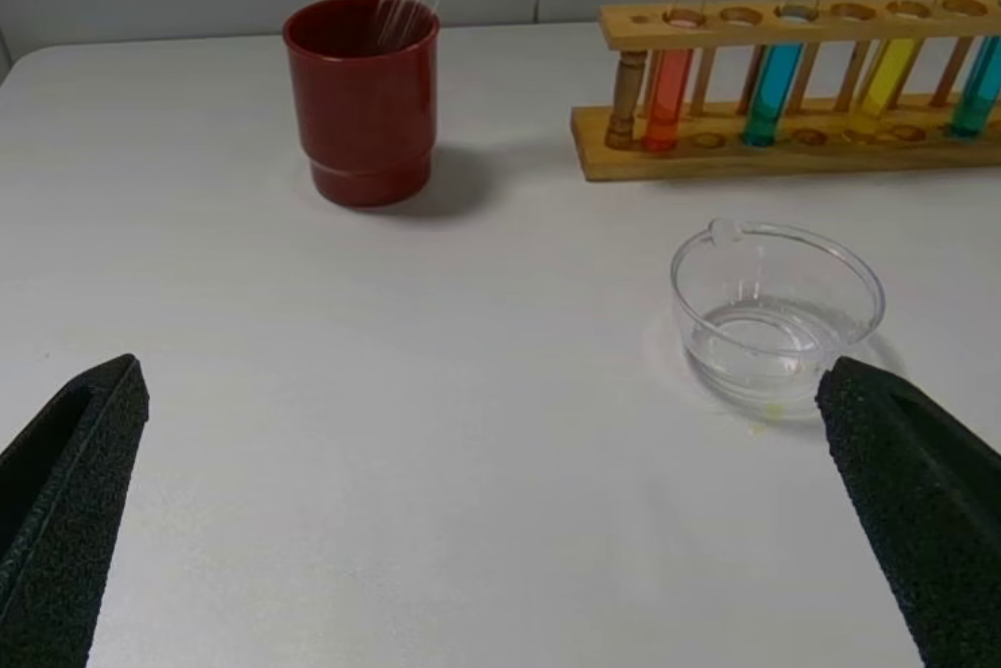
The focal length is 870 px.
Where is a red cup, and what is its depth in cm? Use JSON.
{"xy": [363, 89], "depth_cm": 43.6}
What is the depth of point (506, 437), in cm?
37.2
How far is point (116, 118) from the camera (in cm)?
56.4
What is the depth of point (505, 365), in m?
0.401
